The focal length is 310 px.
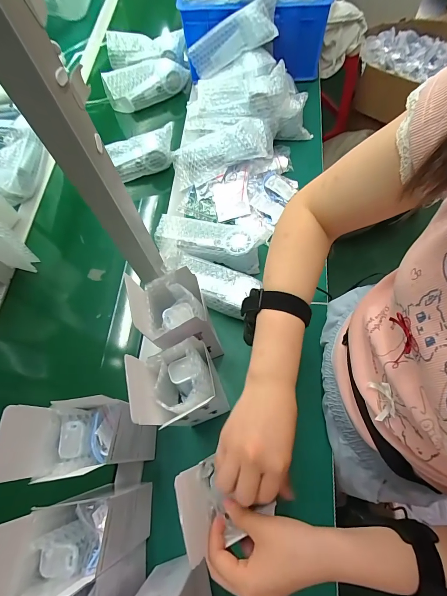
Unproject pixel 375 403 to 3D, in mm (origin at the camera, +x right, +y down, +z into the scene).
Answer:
(162, 114, 319)

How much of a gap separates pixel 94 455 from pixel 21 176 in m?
0.64

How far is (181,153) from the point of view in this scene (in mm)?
700

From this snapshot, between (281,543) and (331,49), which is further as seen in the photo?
(331,49)

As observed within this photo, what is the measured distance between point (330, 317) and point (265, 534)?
1.050 feet

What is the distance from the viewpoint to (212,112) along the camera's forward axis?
691mm

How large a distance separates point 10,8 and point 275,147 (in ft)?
1.91

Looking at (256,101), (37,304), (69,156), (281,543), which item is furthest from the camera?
(37,304)

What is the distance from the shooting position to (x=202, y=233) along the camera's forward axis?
22.71 inches

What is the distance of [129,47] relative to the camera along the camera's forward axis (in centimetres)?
83.3

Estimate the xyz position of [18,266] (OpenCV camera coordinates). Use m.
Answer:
(-0.417, -0.062, 0.640)

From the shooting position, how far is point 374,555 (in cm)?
24.9

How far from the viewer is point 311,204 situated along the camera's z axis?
0.32 m

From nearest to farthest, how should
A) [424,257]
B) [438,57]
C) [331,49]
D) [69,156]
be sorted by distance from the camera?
[424,257]
[69,156]
[331,49]
[438,57]

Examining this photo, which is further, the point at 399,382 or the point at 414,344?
the point at 399,382

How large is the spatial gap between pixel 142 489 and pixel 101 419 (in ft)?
0.41

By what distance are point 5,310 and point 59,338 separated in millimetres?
185

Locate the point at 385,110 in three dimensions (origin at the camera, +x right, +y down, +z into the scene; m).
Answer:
(0.766, -0.879, 1.475)

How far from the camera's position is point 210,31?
2.303 ft

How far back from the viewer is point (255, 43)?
0.69m

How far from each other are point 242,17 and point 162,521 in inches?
37.64

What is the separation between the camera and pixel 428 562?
9.62 inches

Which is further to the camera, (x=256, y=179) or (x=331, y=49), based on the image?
(x=331, y=49)
